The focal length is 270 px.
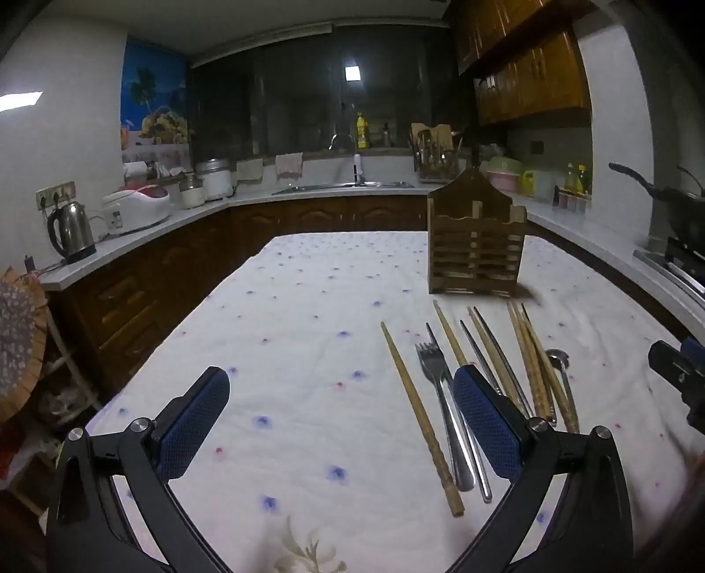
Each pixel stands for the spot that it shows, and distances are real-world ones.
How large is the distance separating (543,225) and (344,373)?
2.677ft

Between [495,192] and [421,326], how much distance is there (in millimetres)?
247

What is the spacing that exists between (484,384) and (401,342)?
0.670ft

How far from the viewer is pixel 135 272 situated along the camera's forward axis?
80.9cm

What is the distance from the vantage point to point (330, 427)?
194 mm

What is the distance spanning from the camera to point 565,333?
0.258 meters

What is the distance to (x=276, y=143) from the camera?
1.931m

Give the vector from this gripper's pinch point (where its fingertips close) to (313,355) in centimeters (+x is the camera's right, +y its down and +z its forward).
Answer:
(-2.7, 3.3, 14.8)

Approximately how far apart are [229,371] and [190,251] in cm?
111.0

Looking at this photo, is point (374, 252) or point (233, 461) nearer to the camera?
point (233, 461)

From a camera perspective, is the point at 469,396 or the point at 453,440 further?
the point at 453,440

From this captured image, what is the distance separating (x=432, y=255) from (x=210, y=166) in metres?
1.766

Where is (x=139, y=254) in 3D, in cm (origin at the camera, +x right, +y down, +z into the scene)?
(-76.2, -13.2, 82.7)

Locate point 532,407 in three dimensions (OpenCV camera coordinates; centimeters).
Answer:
(16.9, 10.3, 17.7)

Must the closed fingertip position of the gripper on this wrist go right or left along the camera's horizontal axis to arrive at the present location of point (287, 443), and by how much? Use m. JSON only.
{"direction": "left", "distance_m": 0.039}

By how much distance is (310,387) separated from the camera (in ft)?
0.774

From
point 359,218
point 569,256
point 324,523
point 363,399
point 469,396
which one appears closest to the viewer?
point 469,396

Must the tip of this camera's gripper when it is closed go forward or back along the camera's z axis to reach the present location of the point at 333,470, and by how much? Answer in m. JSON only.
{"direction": "forward", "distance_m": 0.028}

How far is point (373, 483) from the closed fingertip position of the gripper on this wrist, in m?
0.099

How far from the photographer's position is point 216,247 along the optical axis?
1.379 m

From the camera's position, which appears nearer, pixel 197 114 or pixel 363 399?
pixel 363 399

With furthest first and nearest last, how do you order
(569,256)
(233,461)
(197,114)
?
(197,114)
(569,256)
(233,461)

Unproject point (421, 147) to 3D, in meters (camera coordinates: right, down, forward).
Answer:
(0.518, -0.902, 1.510)

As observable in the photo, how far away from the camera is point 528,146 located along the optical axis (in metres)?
1.353

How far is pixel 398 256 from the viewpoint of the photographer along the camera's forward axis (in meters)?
0.537

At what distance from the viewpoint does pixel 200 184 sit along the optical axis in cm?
147.7

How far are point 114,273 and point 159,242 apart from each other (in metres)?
0.273
